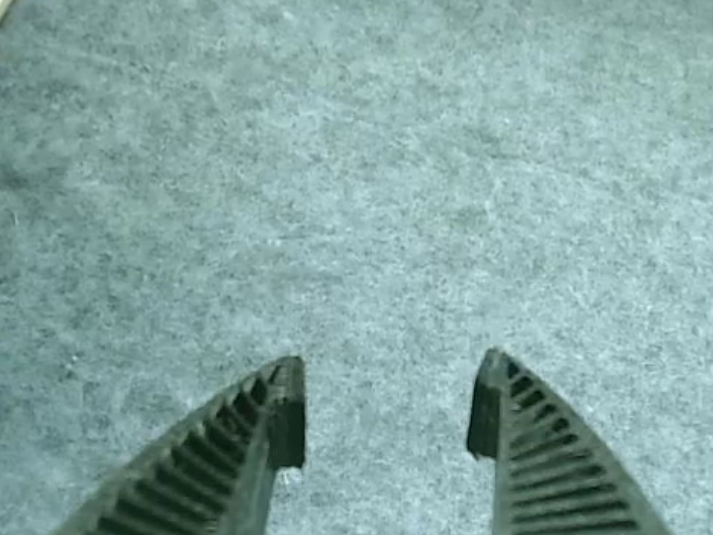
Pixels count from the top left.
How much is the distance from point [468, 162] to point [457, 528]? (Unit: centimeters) The distance from point [468, 162] to point [457, 528] is 12.0 centimeters.
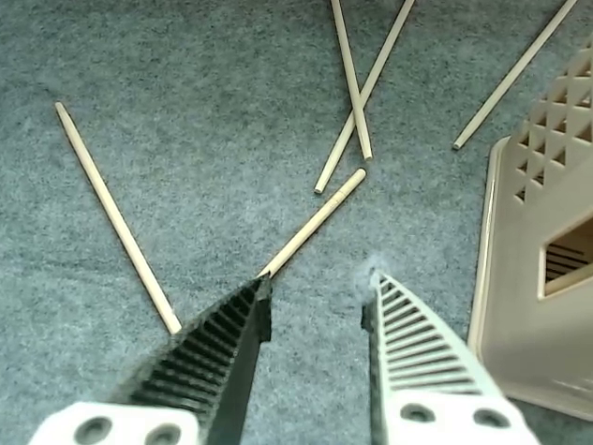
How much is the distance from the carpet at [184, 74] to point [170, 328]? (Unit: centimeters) The distance from the carpet at [184, 74] to point [170, 328] is 15.4 centimeters.
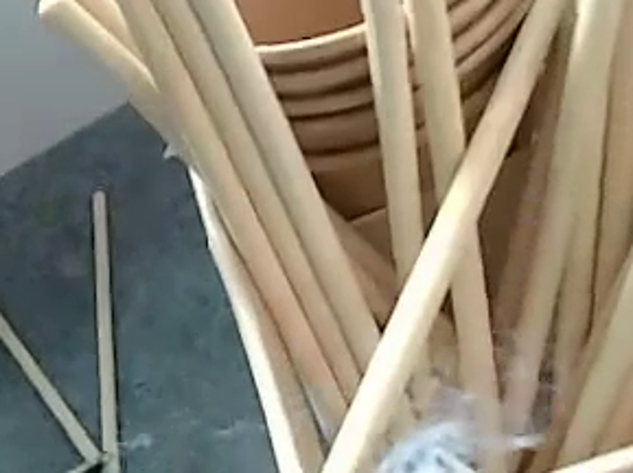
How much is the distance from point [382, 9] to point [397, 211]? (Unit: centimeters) The distance from point [382, 9] to point [397, 211] is 3.5 centimeters.
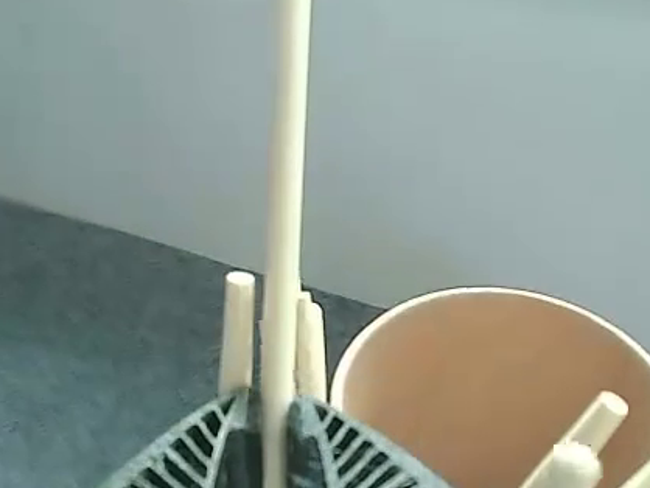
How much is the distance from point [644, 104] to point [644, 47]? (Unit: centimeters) The distance from point [644, 104] to point [644, 47] is 2.7 centimeters.
